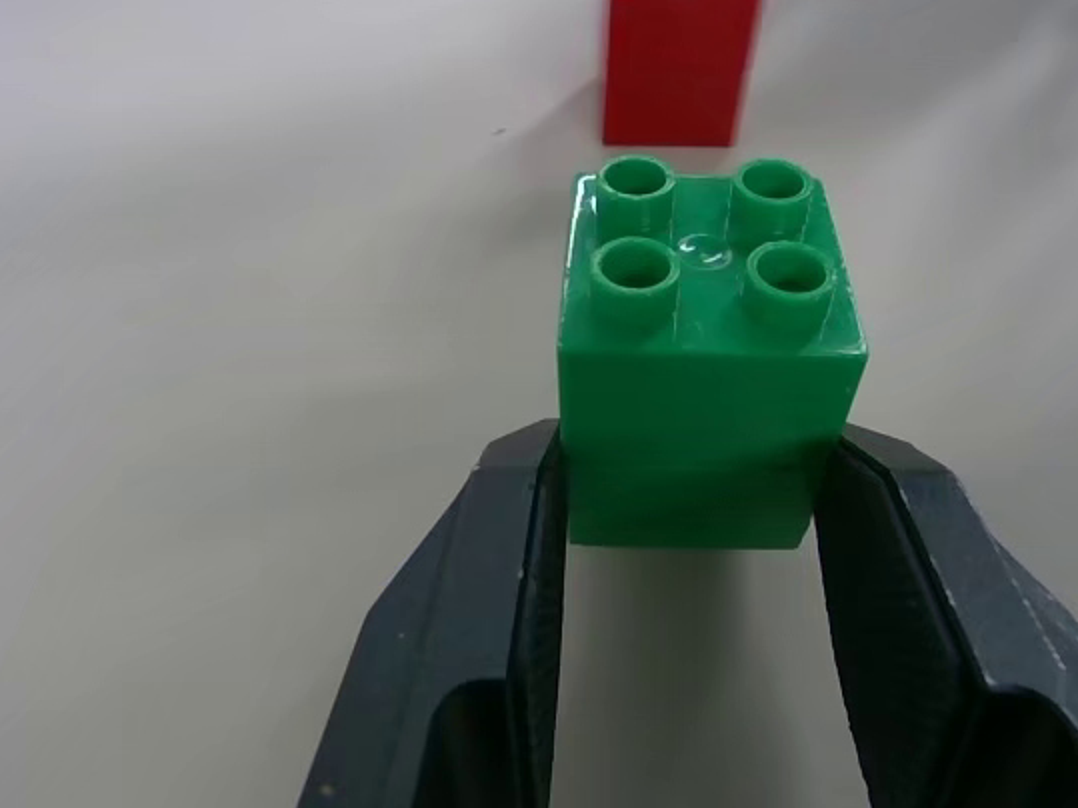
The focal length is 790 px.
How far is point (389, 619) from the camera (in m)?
0.065
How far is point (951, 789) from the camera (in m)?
0.063
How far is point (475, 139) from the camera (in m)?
0.176
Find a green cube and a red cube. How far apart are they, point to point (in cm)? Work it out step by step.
Green cube: pixel (709, 345), depth ≈ 8.3 cm
Red cube: pixel (679, 33), depth ≈ 16.1 cm
Offset in the image plane ≈ 6.9 cm
Depth offset = 16.1 − 8.3 = 7.8 cm
Total distance = √(offset in the image plane² + depth offset²) = √(6.9² + 7.8²) = 10.4 cm
